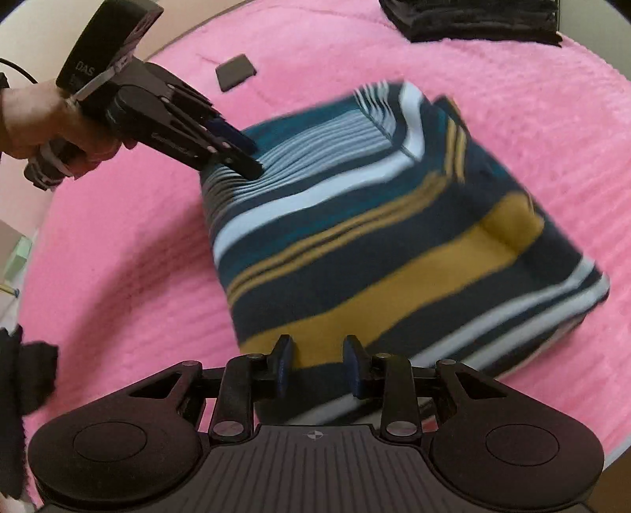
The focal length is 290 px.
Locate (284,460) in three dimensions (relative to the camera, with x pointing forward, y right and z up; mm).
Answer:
(48, -5, -36)

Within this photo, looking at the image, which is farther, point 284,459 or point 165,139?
point 165,139

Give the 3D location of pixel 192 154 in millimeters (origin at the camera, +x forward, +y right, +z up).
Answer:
(175, -77, 79)

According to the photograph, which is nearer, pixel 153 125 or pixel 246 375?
pixel 246 375

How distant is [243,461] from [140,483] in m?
0.021

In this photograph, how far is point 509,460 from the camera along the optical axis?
0.038m

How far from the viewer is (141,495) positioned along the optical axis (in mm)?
33

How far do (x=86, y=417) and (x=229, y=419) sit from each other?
3.7cm

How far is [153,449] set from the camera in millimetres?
46

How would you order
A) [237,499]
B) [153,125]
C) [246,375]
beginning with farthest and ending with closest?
[153,125], [246,375], [237,499]

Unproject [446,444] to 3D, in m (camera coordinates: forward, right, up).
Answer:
(0.048, 0.029, -0.036)

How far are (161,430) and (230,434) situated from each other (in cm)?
1.6

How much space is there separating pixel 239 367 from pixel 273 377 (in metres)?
0.012

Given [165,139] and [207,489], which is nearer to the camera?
[207,489]

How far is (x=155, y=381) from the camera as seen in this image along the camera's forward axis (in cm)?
7.6

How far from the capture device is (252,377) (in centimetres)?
8.7

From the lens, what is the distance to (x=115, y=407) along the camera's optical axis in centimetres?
5.6

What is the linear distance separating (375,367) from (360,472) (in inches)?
2.09

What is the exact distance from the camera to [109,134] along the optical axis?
15.9cm

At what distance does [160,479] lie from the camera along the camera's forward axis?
38 mm

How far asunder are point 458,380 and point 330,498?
0.055m

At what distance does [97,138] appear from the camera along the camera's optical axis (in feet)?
0.508

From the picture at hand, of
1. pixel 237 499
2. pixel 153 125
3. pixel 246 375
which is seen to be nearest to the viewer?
pixel 237 499
